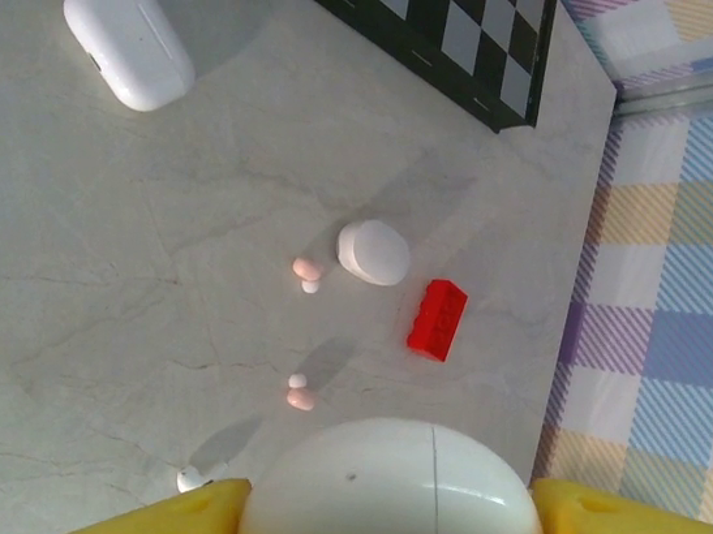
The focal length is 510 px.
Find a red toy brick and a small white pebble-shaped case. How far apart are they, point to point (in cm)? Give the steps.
Red toy brick: pixel (436, 319), depth ≈ 42.6 cm
Small white pebble-shaped case: pixel (373, 252), depth ≈ 36.5 cm
Offset across the image ≈ 7.0 cm
Depth offset = 42.6 - 36.5 = 6.1 cm
Straight-line distance = sqrt(offset across the image^2 + depth offset^2) = sqrt(7.0^2 + 6.1^2) = 9.3 cm
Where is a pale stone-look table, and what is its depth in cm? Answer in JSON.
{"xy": [137, 261], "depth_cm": 27.8}
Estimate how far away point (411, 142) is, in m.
0.416
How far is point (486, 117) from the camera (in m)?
0.465
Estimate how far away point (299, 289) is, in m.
0.354
